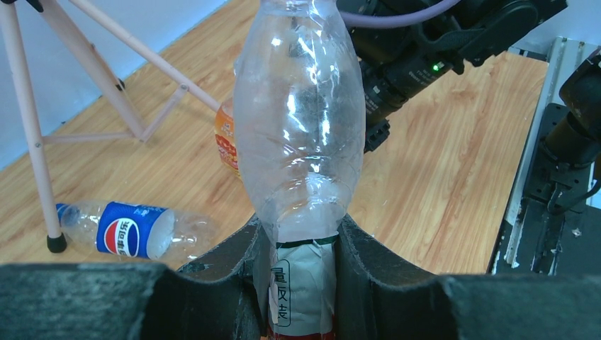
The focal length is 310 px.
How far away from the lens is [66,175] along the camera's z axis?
485mm

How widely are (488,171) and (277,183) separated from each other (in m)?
0.444

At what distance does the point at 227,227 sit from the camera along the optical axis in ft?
1.367

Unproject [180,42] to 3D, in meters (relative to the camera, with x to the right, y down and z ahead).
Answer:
(-0.278, -0.290, 0.674)

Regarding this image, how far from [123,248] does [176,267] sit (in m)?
0.068

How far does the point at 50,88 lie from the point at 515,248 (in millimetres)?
768

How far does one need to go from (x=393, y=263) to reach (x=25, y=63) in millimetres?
407

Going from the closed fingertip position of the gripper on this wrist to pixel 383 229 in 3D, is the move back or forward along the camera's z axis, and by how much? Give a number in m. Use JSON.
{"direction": "forward", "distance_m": 0.256}

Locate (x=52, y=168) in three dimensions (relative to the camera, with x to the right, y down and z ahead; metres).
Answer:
(-0.413, -0.006, 0.494)

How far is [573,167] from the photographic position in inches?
16.85

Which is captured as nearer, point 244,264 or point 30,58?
point 244,264

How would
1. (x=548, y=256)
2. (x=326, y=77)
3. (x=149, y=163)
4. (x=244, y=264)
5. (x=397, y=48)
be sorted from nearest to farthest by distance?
(x=244, y=264) < (x=326, y=77) < (x=397, y=48) < (x=548, y=256) < (x=149, y=163)

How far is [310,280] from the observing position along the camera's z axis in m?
0.097

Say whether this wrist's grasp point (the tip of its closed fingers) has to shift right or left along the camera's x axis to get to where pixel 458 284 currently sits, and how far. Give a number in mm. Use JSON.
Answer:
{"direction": "right", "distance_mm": 19}

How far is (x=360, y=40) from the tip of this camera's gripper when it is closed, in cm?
16.2

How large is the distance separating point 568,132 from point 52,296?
53.8 centimetres

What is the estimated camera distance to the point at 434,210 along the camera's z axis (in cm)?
41.7

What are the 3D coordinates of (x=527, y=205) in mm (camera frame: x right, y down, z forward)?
(302, 45, 413)

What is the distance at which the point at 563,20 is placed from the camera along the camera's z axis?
1.942ft

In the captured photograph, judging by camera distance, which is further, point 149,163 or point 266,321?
point 149,163

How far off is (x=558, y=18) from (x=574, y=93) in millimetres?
347

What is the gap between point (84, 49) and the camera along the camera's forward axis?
0.345 metres

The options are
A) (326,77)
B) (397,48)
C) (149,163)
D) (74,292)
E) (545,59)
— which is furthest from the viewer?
(545,59)

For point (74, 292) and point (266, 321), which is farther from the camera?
point (266, 321)

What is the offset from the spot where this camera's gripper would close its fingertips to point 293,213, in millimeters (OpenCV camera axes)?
(-2, -5, -53)

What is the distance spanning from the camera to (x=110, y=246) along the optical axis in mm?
376

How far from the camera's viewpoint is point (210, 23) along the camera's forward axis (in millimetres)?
706
